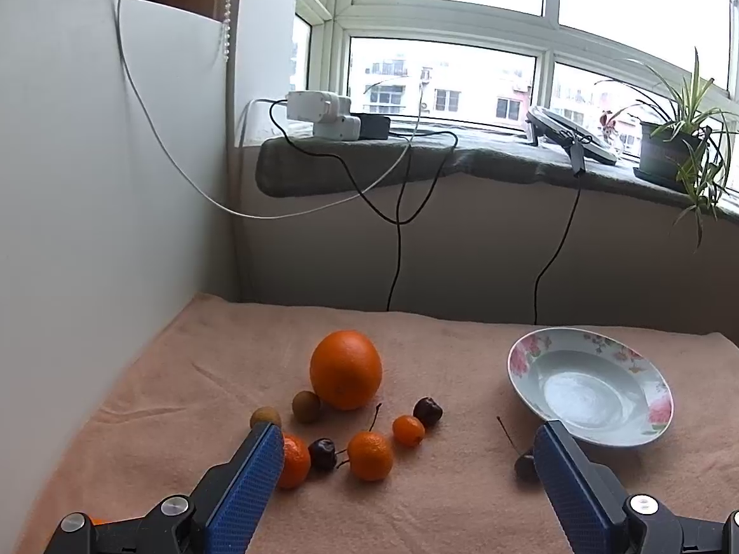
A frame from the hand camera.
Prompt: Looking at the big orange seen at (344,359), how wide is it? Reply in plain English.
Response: 6.2 cm wide.

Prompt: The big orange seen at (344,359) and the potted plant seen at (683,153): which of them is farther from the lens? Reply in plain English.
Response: The potted plant is further.

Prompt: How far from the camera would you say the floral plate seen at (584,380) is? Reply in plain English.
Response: Its depth is about 38.8 cm.

